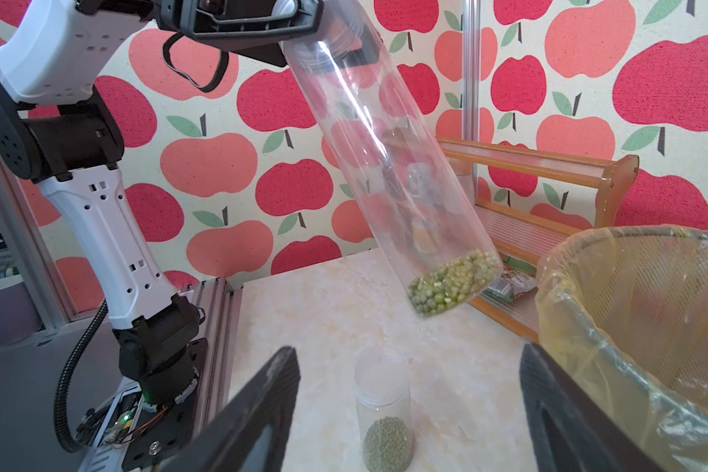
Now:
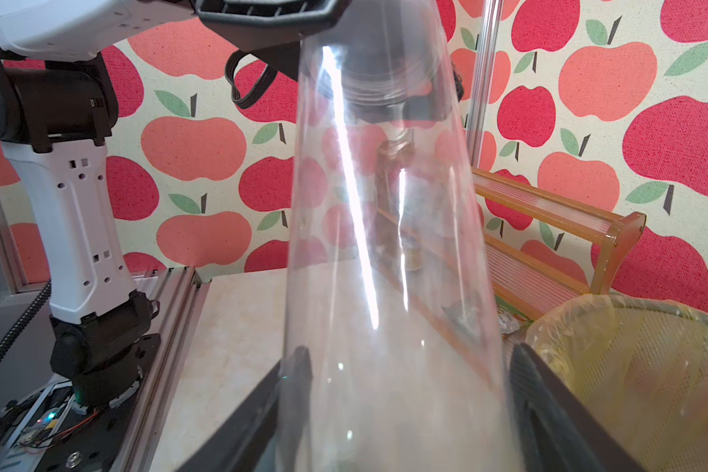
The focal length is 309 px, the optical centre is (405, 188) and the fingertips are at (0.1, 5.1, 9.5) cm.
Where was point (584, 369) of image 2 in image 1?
[593, 295]
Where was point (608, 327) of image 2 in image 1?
[611, 254]
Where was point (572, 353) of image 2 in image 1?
[579, 279]
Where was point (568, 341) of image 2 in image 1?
[574, 268]
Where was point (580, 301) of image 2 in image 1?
[583, 234]
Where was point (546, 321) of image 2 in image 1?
[553, 252]
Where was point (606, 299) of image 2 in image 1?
[606, 230]
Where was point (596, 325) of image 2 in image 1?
[599, 253]
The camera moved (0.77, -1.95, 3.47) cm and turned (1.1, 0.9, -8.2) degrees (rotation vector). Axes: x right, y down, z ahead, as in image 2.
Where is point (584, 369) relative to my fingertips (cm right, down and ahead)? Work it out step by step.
In image 1: (593, 295)
Lens distortion: small, but non-square pixels can throw off triangulation
Estimated depth ≈ 27.8 cm
Right of the camera ≈ 16.1 cm
Down from the camera ≈ 15.3 cm
Offset = (right, down, depth) - fingertips = (16.1, 15.3, 27.8) - (0.1, 5.1, 9.5) = (16.0, 10.2, 18.3) cm
Would the fingertips close on that exact spot? no
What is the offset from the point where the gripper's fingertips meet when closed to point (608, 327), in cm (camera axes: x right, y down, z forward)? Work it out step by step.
In image 1: (611, 254)
Lens distortion: small, but non-square pixels can throw off triangulation
Estimated depth ≈ 27.9 cm
Right of the camera ≈ 18.4 cm
Down from the camera ≈ 11.8 cm
Offset = (right, down, depth) - fingertips = (18.4, 11.8, 27.9) - (0.1, 5.1, 9.5) = (18.3, 6.7, 18.4) cm
Would the fingertips close on that exact spot? no
